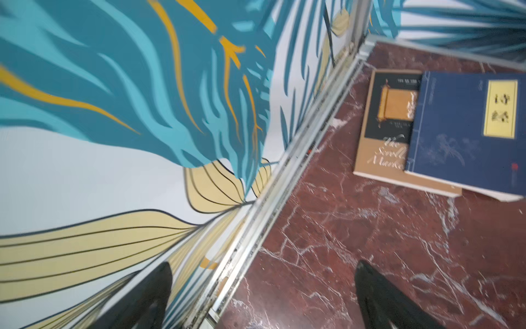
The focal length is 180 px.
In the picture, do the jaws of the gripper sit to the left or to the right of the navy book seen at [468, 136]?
Left
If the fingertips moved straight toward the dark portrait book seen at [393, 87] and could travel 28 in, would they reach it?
Yes
